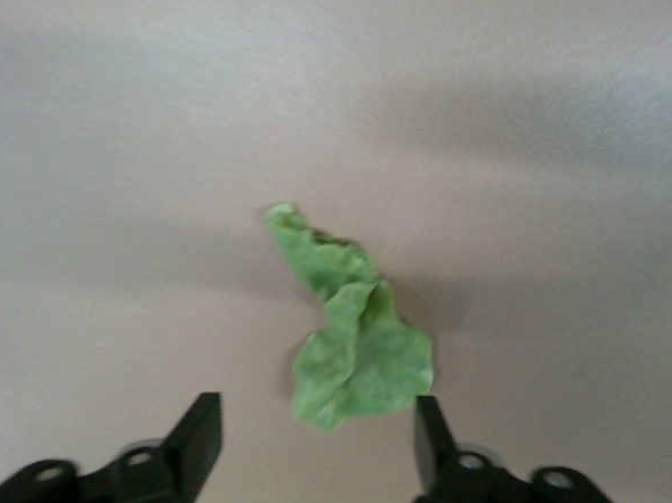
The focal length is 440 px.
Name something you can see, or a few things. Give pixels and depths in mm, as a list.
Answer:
- lettuce (359,340): 255 mm

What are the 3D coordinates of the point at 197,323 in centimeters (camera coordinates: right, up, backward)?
(-8.7, -4.6, -28.1)

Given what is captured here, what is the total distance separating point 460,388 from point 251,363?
0.134 m

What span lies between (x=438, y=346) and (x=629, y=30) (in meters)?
0.185

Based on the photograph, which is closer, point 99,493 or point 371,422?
point 99,493

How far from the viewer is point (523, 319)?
252 mm

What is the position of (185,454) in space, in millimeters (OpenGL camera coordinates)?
(-42, -57, -123)

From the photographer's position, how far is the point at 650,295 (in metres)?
0.237

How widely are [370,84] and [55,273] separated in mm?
226

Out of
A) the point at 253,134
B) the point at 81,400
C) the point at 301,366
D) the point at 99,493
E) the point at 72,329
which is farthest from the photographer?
the point at 81,400

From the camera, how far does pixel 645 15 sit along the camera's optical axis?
0.638 feet

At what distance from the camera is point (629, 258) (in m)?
0.232

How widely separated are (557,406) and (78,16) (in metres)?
0.346

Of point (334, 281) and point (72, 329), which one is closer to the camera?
point (334, 281)

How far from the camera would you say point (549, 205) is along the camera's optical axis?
0.748ft

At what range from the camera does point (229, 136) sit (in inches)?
9.36

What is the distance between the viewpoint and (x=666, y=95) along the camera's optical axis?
0.204 m

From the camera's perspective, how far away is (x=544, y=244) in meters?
0.235
